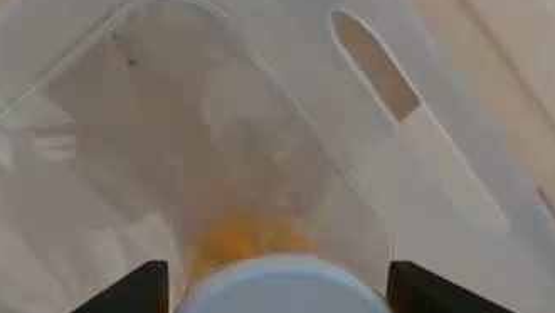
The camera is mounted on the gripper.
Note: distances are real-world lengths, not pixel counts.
Work out how far pixel (194,263) is from pixel (453,148). Roughly is fine.
Answer: The actual distance between pixel (194,263) and pixel (453,148) is close to 9 cm.
Guess how far pixel (396,113) is from the lens. Roughly is fine.
Answer: Pixel (396,113) sits 17 cm from the camera.
Checking: how far is pixel (81,90) from my camera right now? Roughly is fine.
Answer: The depth of pixel (81,90) is 15 cm.
How far is it from pixel (249,288) over to pixel (81,90)? Roughly is fine.
Answer: The distance of pixel (249,288) from pixel (81,90) is about 10 cm.
Pixel (202,226) — depth? Roughly is fine.
Answer: The range from the camera to pixel (202,226) is 17 cm.
How much is the distance from pixel (365,27) to pixel (396,113)? Roughly is fine.
Answer: Pixel (365,27) and pixel (396,113) are 3 cm apart.
Please tell me the depth of pixel (365,27) as seen from the camera. Roughly is fine.
Answer: Pixel (365,27) sits 17 cm from the camera.
I want to know how far pixel (194,263) is from the camera. Roughly is fine.
Answer: Relative to the camera, pixel (194,263) sits at a depth of 16 cm.
